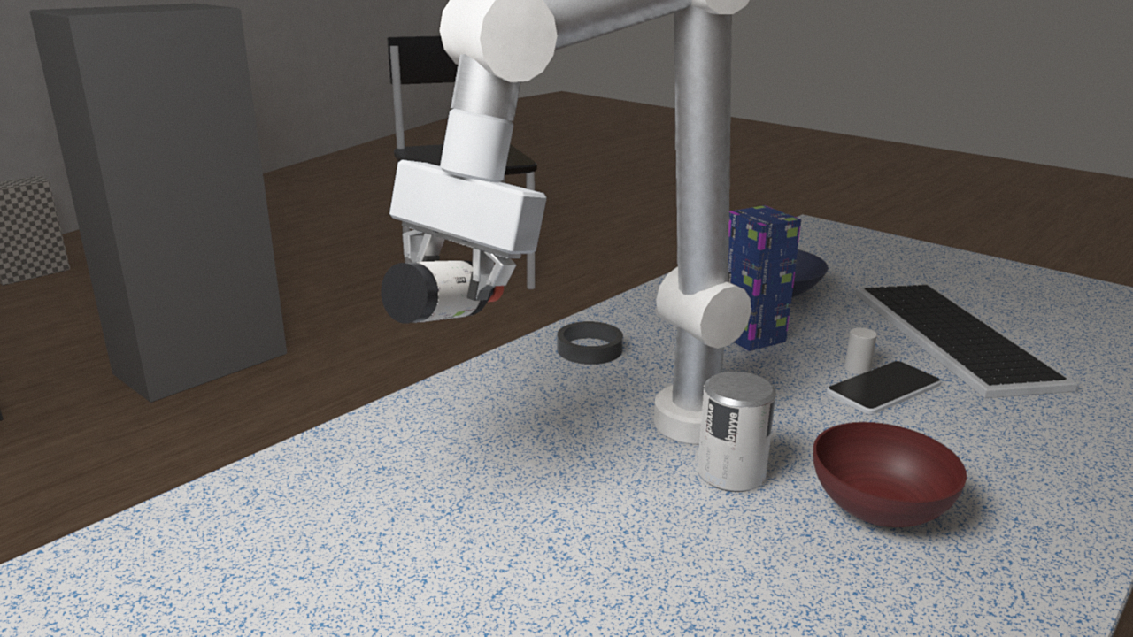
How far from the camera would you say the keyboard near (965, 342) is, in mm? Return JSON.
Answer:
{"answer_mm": 1212}
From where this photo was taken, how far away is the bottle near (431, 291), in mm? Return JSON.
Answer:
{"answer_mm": 722}
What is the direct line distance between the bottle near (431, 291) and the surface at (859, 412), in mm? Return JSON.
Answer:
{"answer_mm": 604}
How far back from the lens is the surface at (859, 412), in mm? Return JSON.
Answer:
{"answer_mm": 1061}
